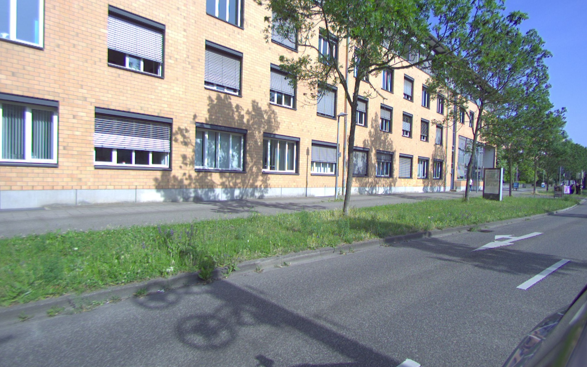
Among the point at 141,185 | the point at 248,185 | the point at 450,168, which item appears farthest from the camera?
the point at 450,168

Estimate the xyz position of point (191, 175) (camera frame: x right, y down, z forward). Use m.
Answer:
(-4.40, -0.33, 13.21)

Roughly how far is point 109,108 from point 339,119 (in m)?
10.7

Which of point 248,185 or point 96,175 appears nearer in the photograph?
point 96,175

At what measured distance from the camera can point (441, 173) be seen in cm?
3394

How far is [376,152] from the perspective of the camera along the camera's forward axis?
23.7m

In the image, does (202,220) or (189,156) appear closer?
(202,220)

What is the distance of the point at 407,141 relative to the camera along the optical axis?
2735 centimetres

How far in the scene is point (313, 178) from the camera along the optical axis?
18.7 metres

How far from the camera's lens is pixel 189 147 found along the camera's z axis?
13.1 meters

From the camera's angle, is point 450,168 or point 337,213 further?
point 450,168

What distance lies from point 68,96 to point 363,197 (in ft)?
48.9

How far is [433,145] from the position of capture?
102 ft

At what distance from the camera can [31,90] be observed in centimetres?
936

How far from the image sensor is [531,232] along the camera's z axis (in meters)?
9.71

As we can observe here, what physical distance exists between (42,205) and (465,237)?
12.7 meters

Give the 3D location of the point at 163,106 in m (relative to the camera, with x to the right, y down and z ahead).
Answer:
(-5.17, -2.94, 12.24)

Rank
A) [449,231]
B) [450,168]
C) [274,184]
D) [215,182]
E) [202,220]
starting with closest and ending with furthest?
[202,220] → [449,231] → [215,182] → [274,184] → [450,168]

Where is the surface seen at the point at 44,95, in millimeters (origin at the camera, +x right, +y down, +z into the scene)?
(-7858, -2668, 9601)

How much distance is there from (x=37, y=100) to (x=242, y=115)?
774cm

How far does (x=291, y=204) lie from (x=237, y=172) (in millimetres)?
3349

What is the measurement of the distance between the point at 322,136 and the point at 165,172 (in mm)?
9999

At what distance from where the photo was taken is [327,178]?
19.6 metres
